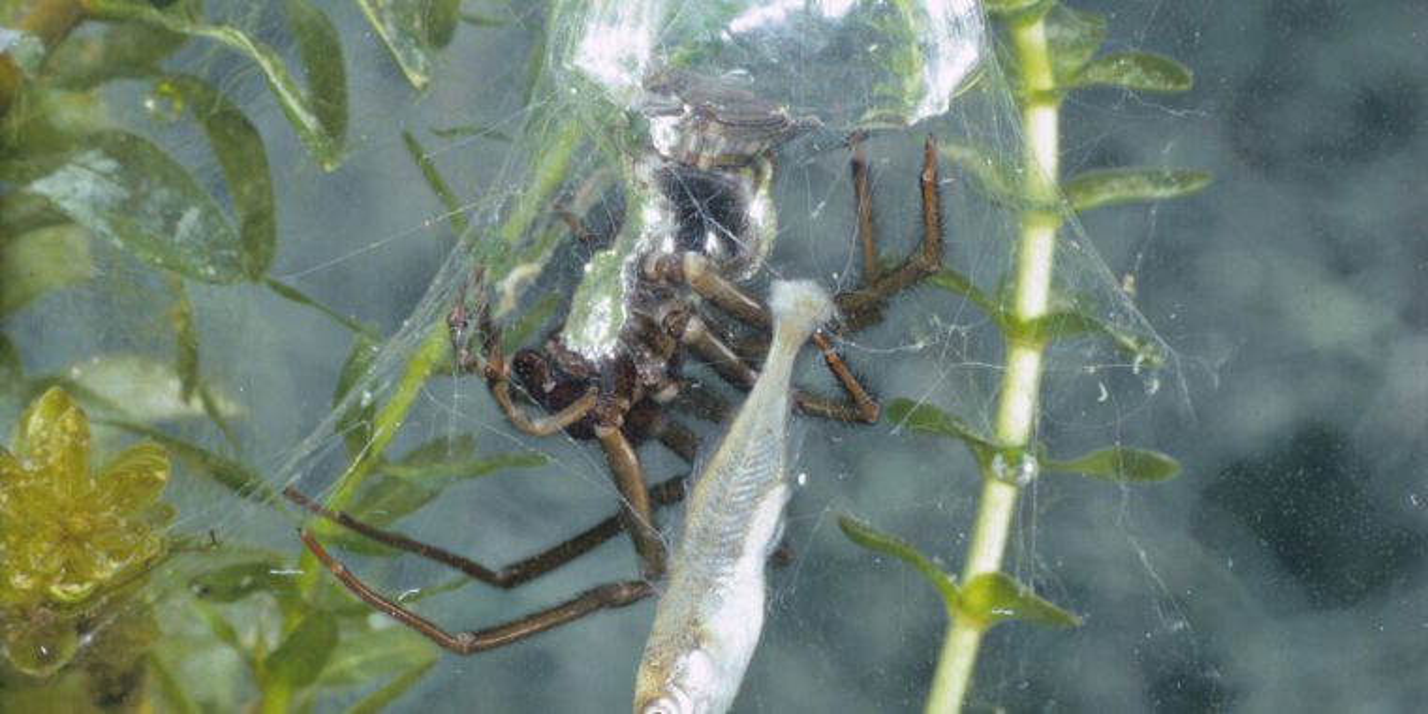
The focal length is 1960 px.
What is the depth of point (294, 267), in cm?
8.1
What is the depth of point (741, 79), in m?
0.07
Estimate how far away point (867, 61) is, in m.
0.07
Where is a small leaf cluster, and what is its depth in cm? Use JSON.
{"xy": [970, 594], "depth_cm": 7.4}
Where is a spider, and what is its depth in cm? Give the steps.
Pixel: (658, 342)
Opposite edges: (427, 636), (855, 134)
Size in the image = √((855 − 427)² + (636 − 134)²) = 660 px
Real size ≈ 2.5 cm
Depth = focal length × real size / size in the image = 1960 × 2.5 / 660 = 7.4 cm
